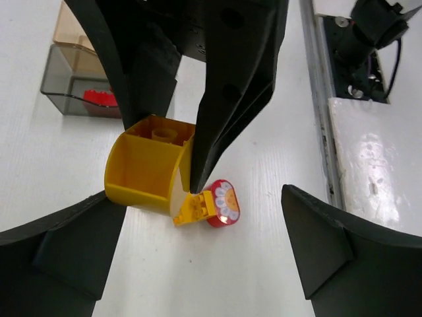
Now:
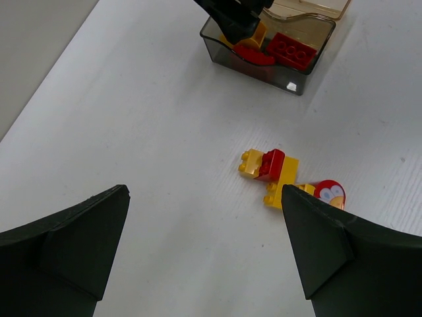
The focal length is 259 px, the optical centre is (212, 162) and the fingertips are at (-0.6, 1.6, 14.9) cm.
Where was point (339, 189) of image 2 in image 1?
[227, 183]
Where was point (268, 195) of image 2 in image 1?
[176, 215]
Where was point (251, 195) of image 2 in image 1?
[160, 223]
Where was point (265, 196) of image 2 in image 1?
[174, 217]
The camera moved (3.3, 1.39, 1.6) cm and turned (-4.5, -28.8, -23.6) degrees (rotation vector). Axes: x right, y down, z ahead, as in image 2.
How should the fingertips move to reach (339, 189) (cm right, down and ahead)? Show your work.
In image 1: (227, 183)
Lens distortion: small, but there's too little parallax to triangulate reliably
Estimated depth ≈ 29.7 cm
Right of the camera = (x - centre x) * depth / focal length = (339 - 212) * 29.7 / 259 = 14.6 cm
Down from the camera = (y - centre y) * depth / focal length = (189 - 162) * 29.7 / 259 = 3.1 cm
Offset = (right, down, depth) - fingertips = (14.6, 3.1, 29.7) - (-0.6, 1.6, 14.9) = (15.2, 1.5, 14.8) cm
Between the fingers? no
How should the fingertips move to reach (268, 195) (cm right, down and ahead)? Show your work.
In image 1: (176, 215)
Lens distortion: small
Corrected for the turn = (176, 215) rotated by (4.5, 28.8, 23.6) degrees = (291, 204)
Parallax in x = 291 - 268 = 23 px
Pixels from centre = 291 - 212 = 79 px
Depth = (focal length * move right - pixels from centre * move ahead) / parallax = (259 * 3.3 - 79 * 1.6) / 23 = (854.7 - 126.4) / 23 = 728.3 / 23 = 31.7 cm
Right of the camera = (x - centre x) * depth / focal length = (268 - 212) * 31.7 / 259 = 6.9 cm
Down from the camera = (y - centre y) * depth / focal length = (195 - 162) * 31.7 / 259 = 4.0 cm
Offset = (right, down, depth) - fingertips = (6.9, 4.0, 31.7) - (-0.6, 1.6, 14.9) = (7.5, 2.4, 16.8) cm
Between the fingers? no
